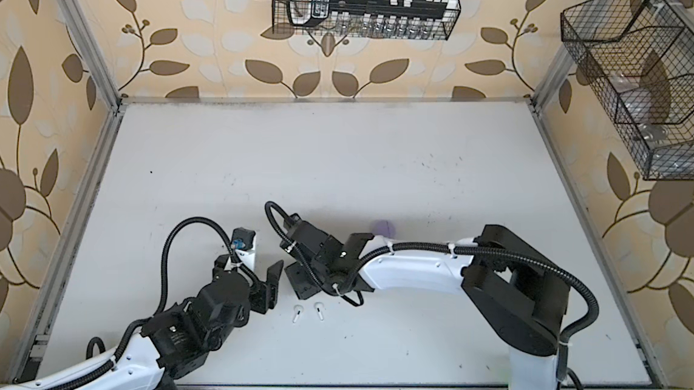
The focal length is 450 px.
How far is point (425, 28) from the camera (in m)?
0.891
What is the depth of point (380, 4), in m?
0.838
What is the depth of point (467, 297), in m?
0.495
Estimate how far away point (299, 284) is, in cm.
81.0
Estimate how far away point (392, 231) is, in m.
0.958
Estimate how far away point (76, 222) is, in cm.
105.0
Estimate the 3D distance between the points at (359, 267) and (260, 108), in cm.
69.1
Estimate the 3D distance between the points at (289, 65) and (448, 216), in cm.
54.4
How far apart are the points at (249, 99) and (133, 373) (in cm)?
80.1
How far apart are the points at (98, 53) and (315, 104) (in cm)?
58.0
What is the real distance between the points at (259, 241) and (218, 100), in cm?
60.0
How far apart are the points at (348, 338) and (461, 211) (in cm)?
39.0
